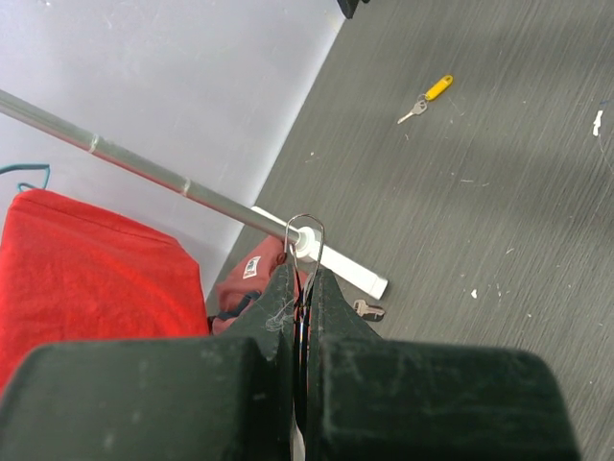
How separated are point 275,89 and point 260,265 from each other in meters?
0.384

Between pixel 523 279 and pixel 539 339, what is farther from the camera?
pixel 523 279

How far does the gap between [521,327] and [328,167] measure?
1.364 feet

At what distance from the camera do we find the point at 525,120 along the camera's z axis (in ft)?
1.554

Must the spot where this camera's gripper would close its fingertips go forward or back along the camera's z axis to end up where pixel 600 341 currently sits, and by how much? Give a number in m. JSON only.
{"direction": "forward", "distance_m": 0.205}

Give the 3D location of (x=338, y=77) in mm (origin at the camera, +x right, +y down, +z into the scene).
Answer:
(63, -318, 771)

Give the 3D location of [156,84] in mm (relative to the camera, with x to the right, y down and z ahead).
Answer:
(-269, -262, 666)

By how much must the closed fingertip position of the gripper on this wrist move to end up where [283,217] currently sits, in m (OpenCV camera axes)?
(-0.045, -0.046, 0.590)

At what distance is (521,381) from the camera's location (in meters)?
0.033

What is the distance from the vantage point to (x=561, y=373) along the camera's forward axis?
36.6cm

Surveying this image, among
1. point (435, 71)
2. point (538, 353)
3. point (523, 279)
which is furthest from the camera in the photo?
point (435, 71)

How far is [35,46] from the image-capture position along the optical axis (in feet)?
1.825

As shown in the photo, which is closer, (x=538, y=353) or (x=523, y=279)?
(x=538, y=353)

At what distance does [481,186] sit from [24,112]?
518 mm

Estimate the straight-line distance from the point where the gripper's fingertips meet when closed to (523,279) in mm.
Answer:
362

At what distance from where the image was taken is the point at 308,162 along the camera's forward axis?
2.443ft

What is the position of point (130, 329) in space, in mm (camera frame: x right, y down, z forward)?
(-224, 124, 474)

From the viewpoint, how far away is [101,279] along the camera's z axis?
481mm

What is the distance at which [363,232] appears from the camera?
592 millimetres

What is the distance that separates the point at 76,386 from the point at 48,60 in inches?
27.99

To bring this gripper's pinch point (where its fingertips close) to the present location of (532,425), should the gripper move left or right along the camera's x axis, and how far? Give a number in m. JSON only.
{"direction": "right", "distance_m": 0.021}

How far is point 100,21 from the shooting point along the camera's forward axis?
59.2 cm

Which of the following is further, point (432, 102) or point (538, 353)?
point (432, 102)

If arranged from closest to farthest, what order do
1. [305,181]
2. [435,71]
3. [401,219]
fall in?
[401,219], [435,71], [305,181]

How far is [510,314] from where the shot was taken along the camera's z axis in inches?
16.27

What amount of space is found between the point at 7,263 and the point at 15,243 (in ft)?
0.095
